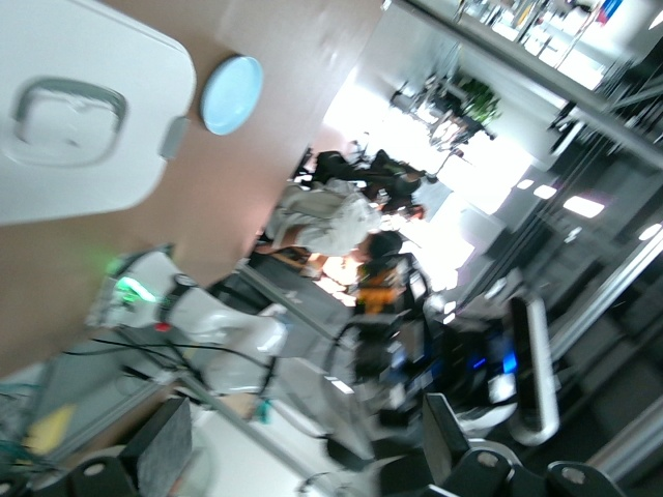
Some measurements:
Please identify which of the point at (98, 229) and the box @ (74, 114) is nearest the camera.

the box @ (74, 114)

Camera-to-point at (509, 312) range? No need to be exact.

32 cm

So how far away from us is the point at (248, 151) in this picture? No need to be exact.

115 cm

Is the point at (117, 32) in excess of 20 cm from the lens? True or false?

true

